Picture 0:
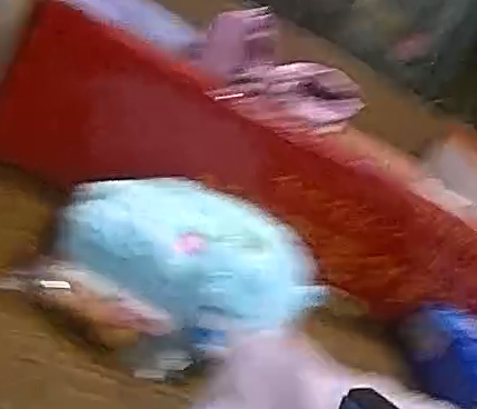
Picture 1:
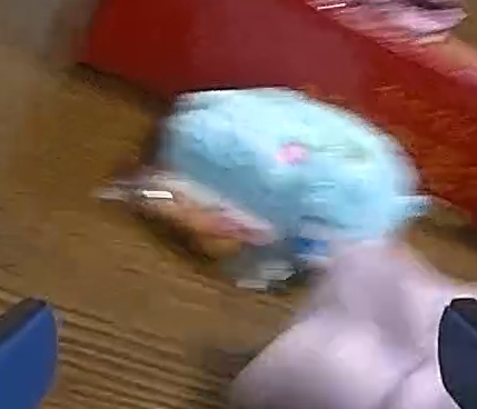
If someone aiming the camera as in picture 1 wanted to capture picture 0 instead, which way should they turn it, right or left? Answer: Right
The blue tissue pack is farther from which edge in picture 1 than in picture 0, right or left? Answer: Left
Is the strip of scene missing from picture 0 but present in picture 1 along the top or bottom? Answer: Bottom
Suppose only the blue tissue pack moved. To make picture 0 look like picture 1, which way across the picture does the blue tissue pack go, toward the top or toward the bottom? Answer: Toward the top
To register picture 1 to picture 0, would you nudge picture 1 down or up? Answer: Down
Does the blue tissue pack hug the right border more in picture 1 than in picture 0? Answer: Yes
